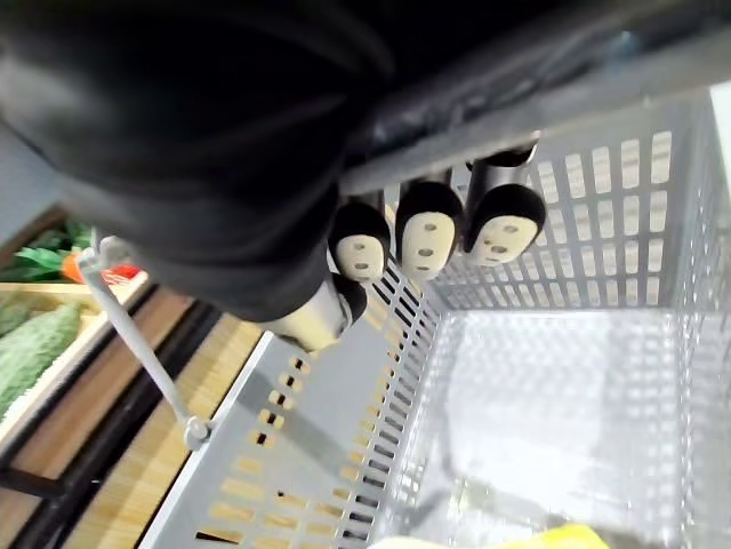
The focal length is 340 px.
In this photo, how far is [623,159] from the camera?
204mm

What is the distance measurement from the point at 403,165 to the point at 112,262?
17.0 centimetres

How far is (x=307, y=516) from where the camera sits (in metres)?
0.249

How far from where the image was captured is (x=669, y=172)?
7.90 inches

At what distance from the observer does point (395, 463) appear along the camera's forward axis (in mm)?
301

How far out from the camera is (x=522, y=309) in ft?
1.106

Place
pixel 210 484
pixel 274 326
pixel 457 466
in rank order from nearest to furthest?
pixel 274 326, pixel 210 484, pixel 457 466

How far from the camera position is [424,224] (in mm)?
90

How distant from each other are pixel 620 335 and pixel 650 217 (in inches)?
4.56

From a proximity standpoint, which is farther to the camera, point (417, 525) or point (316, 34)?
point (417, 525)

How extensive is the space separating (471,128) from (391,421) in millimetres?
280

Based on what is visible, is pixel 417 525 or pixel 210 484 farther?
pixel 417 525

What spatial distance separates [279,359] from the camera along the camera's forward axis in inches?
8.78

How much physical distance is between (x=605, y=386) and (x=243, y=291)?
307 mm

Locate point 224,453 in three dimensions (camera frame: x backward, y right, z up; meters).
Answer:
(-0.193, -0.074, -0.093)

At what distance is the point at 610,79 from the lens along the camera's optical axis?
0.047 metres

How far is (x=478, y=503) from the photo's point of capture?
293mm

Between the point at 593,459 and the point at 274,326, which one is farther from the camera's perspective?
the point at 593,459

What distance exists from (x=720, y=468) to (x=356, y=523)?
261 millimetres

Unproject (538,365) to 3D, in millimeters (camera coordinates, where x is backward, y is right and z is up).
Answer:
(-305, 159, -69)

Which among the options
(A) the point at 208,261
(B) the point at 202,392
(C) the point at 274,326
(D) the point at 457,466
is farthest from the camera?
(B) the point at 202,392

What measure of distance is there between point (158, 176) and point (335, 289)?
0.055m

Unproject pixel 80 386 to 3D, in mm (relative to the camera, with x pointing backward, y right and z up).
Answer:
(-362, -292, -104)
